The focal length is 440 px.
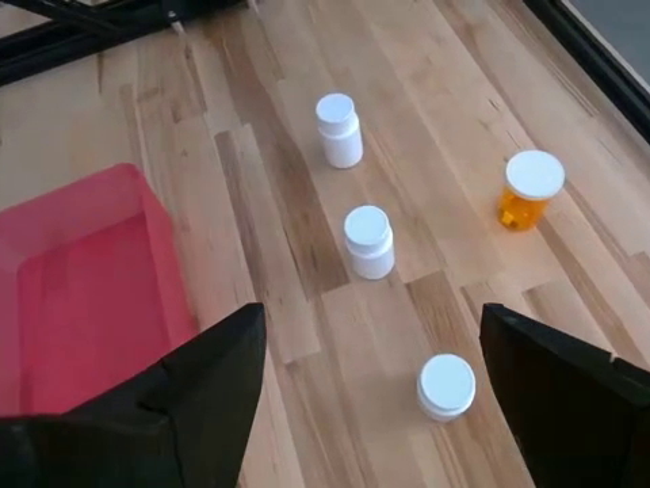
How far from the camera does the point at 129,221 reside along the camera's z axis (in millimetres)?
475

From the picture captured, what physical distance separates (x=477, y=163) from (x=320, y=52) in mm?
247

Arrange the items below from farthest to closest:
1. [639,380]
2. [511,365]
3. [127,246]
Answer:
[127,246], [511,365], [639,380]

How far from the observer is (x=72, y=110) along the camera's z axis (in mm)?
572

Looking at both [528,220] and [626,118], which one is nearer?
[528,220]

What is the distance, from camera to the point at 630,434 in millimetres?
59

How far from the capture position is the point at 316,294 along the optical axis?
0.40 m

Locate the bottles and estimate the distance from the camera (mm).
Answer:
(369, 240), 342 mm

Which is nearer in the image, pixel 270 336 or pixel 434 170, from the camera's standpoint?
pixel 270 336

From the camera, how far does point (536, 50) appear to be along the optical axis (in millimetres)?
487

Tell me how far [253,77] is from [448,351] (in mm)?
394

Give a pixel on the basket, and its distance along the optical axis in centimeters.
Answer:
[61,312], 44.0 centimeters

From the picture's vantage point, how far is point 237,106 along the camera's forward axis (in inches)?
20.69

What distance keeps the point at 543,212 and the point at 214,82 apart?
410 millimetres

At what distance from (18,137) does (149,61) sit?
0.19 m

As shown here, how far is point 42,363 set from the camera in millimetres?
418

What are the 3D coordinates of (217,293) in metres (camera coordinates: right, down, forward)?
(-0.102, 0.047, 0.422)

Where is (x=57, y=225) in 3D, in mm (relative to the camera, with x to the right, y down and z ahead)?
(-271, -19, 451)

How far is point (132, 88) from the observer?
57.0 cm
